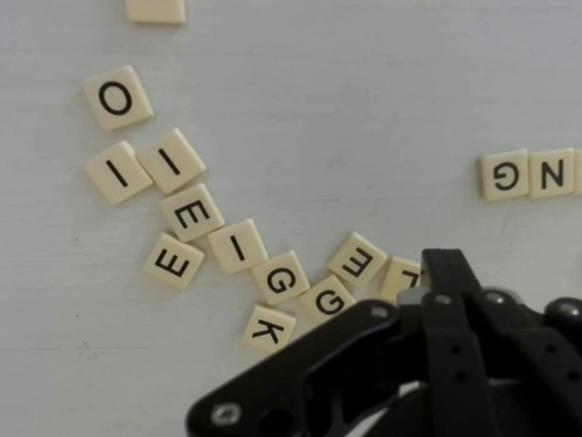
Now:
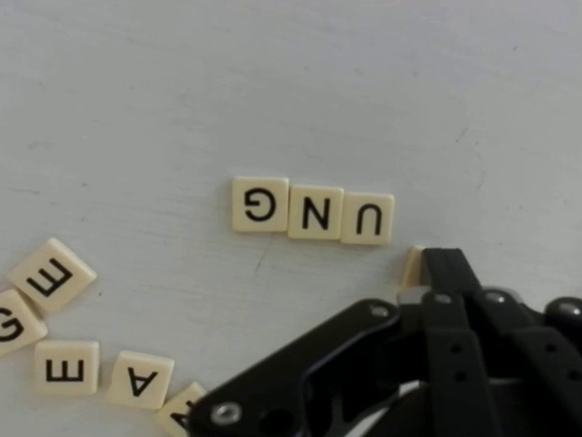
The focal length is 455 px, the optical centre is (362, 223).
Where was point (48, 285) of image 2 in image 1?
[357, 268]
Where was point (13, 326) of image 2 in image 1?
[337, 302]
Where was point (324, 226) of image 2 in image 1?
[560, 184]
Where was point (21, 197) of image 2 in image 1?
[328, 205]
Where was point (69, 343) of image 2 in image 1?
hidden
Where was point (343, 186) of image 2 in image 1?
[573, 146]
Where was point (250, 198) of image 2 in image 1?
[498, 172]
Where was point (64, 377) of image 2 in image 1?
hidden
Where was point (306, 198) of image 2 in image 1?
[543, 163]
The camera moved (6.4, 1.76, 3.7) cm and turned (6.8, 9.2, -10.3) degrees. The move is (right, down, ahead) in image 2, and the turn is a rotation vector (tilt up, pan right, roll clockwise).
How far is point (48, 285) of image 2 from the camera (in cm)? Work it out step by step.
Same point in image 1: (357, 268)
Lens distortion: small
With the camera's turn undone = (357, 268) rotated by (-6.8, -9.2, 10.3) degrees = (269, 316)
Disparity in x = 269 - 48 = 221 px
Pixels from centre = 269 - 362 = -93 px
Depth = (focal length * move right - pixels from centre * move ahead) / disparity = (455 * 6.4 - (-93) * 3.7) / 221 = (2912 - (-344.1)) / 221 = 3256.1 / 221 = 14.7 cm
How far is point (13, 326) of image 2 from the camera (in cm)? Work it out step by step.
Same point in image 1: (337, 302)
Lens distortion: small
With the camera's turn undone = (337, 302) rotated by (-6.8, -9.2, 10.3) degrees = (241, 349)
Disparity in x = 241 - 13 = 228 px
Pixels from centre = 241 - 362 = -121 px
Depth = (focal length * move right - pixels from centre * move ahead) / disparity = (455 * 6.4 - (-121) * 3.7) / 228 = (2912 - (-447.7)) / 228 = 3359.7 / 228 = 14.7 cm
